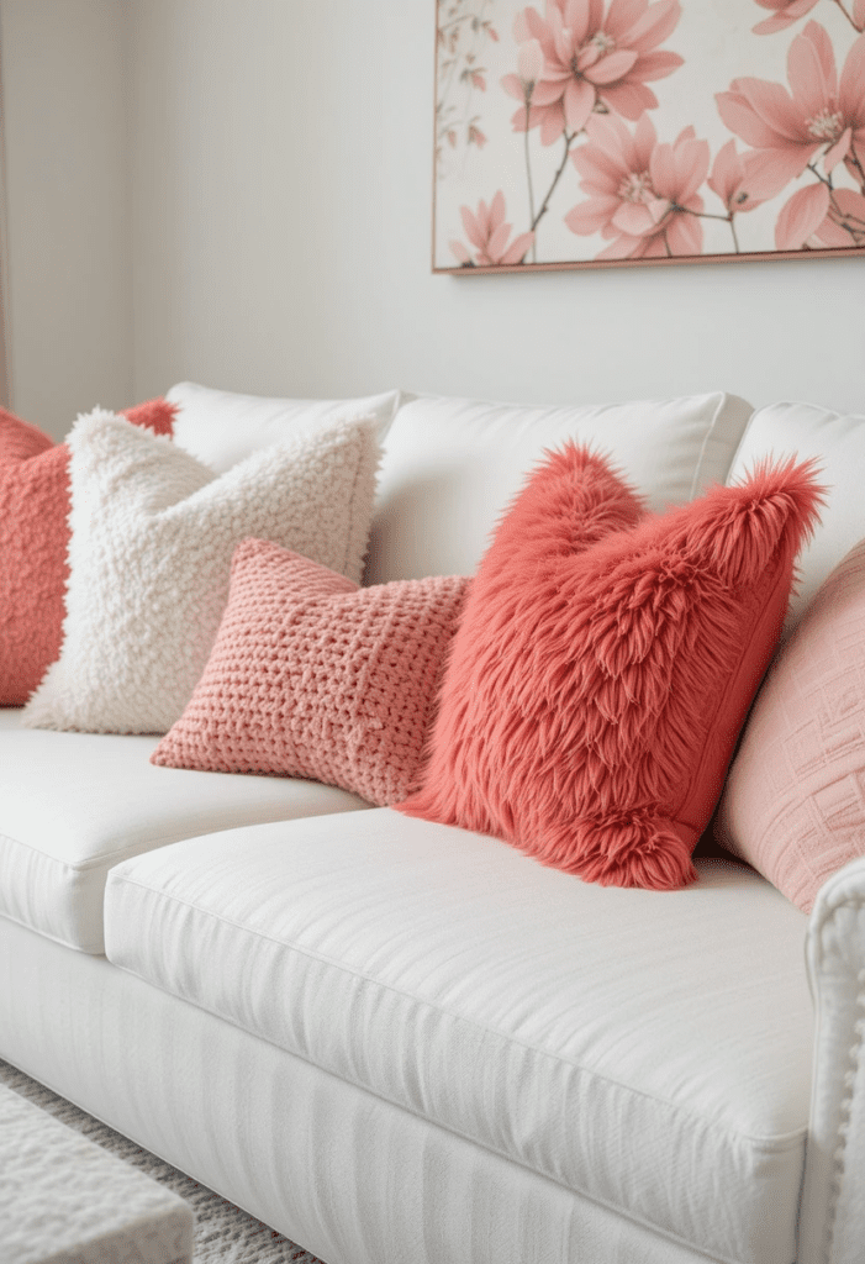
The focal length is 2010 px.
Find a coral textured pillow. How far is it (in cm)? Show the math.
Pixel: (613, 674)
Edge pixels: (504, 837), (761, 469)
Size in the image = √((761 - 504)² + (837 - 469)²) = 449 px
True size ≈ 53.1 cm
Distance = focal length · true size / size in the image = 2010 · 53.1 / 449 = 237.7 cm
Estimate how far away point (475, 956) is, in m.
2.13
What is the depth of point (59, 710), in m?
2.99
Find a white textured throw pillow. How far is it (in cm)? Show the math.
Pixel: (182, 558)
Edge pixels: (22, 717), (372, 421)
Size in the image = √((372 - 22)² + (717 - 421)²) = 458 px
True size ≈ 67.7 cm
Distance = focal length · true size / size in the image = 2010 · 67.7 / 458 = 297.1 cm
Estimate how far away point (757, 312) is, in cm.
323.7
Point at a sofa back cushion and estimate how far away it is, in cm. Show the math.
Pixel: (499, 453)
Edge pixels: (378, 503), (749, 415)
Size in the image = √((749 - 378)² + (503 - 415)²) = 381 px
True size ≈ 55.7 cm
Distance = focal length · true size / size in the image = 2010 · 55.7 / 381 = 293.9 cm
